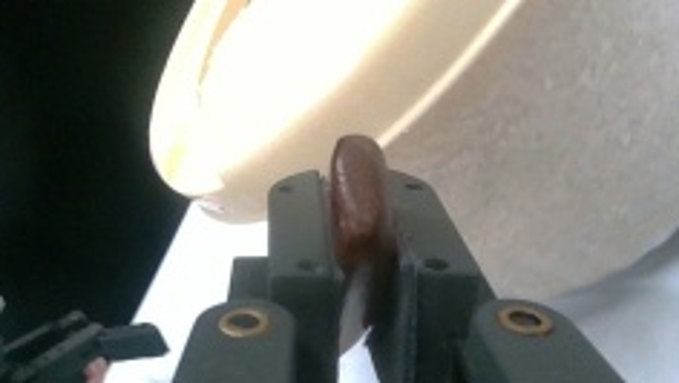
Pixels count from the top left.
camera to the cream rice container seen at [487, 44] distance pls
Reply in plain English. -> It's roughly 5.4 inches from the lens.
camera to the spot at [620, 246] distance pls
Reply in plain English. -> It's roughly 7.9 inches from the lens.
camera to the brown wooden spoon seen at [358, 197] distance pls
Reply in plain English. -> It's roughly 3.6 inches from the lens.
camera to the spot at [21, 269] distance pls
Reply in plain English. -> It's roughly 42.7 inches from the lens.
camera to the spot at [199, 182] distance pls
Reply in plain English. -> It's roughly 7.1 inches from the lens.
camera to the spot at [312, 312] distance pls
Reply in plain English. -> It's roughly 3.1 inches from the lens.
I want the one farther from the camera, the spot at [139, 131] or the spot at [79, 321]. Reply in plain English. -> The spot at [139, 131], by depth.
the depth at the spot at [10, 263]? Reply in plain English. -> About 42.3 inches.
